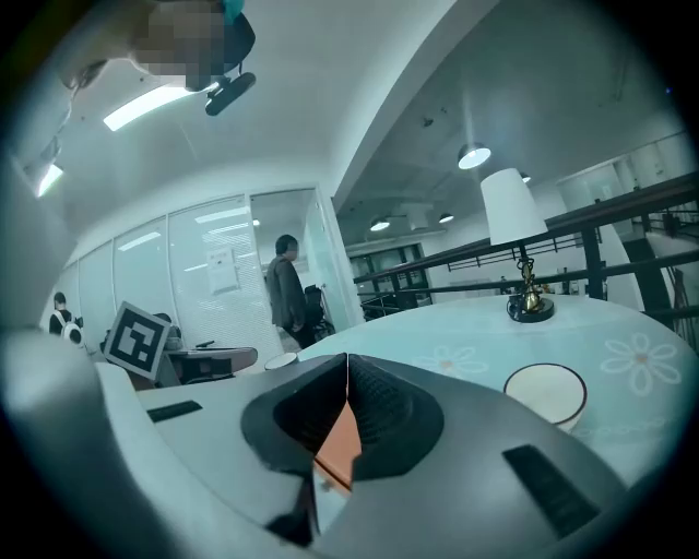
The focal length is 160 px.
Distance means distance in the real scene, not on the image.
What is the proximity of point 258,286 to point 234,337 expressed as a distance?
2.083 ft

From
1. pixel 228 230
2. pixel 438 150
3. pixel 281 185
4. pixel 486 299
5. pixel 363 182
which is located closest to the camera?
pixel 486 299

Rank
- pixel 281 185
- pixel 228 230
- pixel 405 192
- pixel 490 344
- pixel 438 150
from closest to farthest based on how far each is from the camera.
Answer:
pixel 490 344 → pixel 228 230 → pixel 281 185 → pixel 438 150 → pixel 405 192

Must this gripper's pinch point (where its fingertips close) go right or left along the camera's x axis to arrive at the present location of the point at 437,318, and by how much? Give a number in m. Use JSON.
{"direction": "right", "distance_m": 0.322}

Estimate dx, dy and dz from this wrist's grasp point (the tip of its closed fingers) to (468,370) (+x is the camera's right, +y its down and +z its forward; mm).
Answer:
(224, 120, 135)

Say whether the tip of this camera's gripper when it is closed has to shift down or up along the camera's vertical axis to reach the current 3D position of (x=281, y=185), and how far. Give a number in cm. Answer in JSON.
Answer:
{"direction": "up", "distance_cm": 121.1}

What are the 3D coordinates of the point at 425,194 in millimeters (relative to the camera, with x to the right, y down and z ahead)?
(2481, -2695, 4836)

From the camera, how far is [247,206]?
1.70 meters

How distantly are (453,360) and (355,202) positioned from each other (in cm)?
480.3

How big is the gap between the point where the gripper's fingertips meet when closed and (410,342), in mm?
401

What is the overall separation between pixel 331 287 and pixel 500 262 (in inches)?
203.54

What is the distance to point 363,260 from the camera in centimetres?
559.0

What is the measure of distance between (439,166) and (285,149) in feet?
11.84

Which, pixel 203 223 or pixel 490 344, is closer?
pixel 490 344

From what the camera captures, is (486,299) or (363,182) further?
(363,182)

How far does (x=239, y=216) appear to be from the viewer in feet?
5.46

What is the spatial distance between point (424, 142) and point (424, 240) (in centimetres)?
413.1

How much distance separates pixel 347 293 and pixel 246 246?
1303 millimetres

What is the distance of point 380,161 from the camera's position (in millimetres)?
2990

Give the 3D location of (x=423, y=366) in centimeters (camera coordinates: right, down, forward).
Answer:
(15.7, 19.2, 31.1)

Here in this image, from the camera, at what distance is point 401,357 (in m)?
0.37

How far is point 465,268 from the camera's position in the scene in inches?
199.75

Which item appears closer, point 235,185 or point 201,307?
point 201,307

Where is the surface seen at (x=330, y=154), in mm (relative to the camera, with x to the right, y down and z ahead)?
(-263, -1648, 1921)

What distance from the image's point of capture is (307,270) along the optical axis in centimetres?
453.2

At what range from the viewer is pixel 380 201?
15.676 feet

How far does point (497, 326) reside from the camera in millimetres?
331
